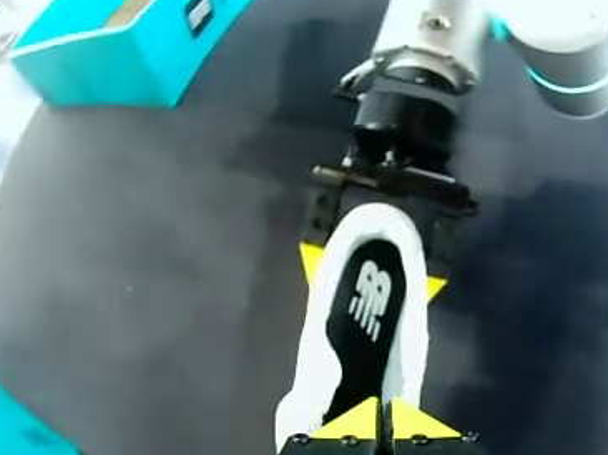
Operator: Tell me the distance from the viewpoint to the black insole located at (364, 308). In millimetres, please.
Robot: 273
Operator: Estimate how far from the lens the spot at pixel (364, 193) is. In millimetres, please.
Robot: 291
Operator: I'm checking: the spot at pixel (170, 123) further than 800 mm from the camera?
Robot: no
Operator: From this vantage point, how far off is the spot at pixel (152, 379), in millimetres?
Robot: 305
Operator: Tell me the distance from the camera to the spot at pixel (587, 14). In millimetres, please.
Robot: 172
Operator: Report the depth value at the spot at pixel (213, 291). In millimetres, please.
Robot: 327
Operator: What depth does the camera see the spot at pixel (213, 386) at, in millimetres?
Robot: 298
